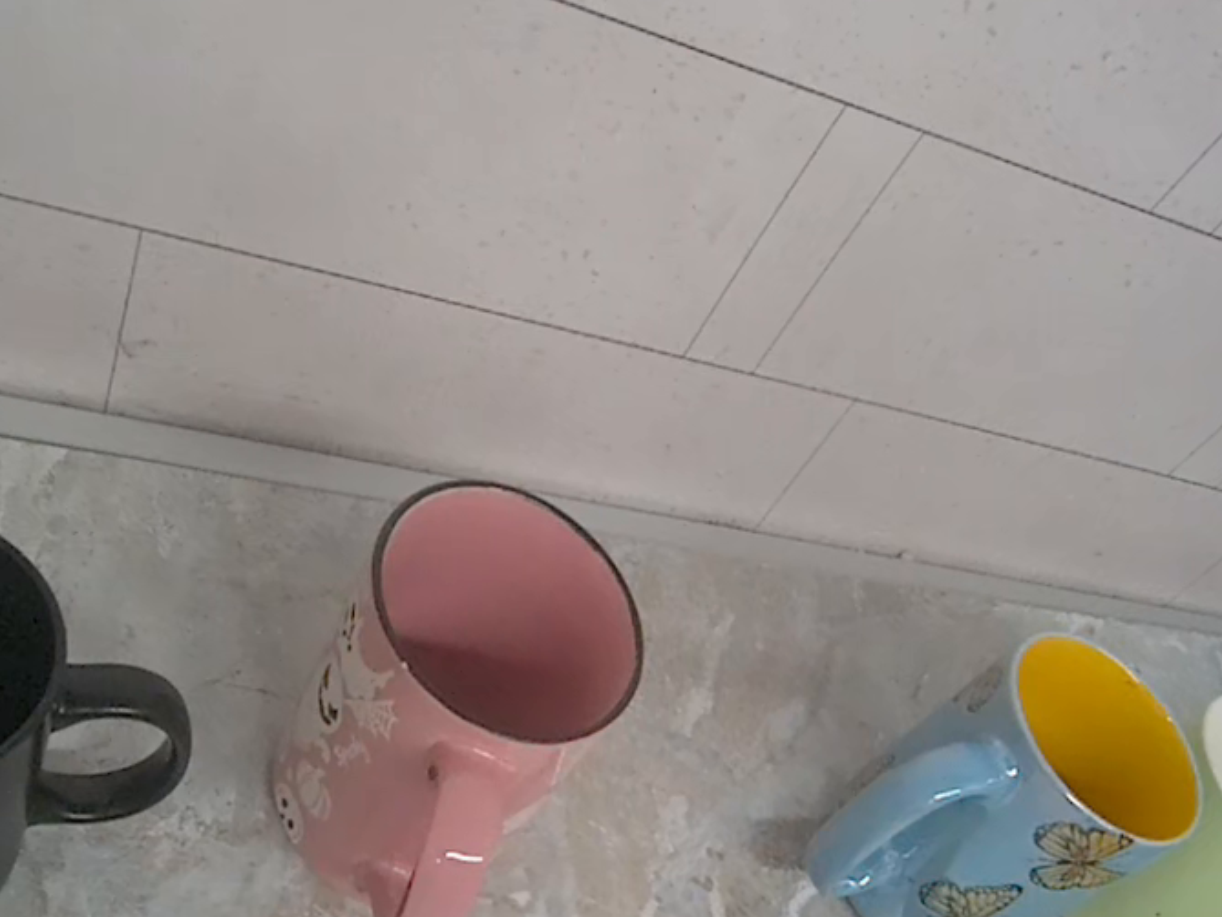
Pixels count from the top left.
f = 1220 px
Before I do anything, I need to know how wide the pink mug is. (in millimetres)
71mm

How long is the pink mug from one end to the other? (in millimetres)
131mm

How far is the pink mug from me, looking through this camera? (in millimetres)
414mm

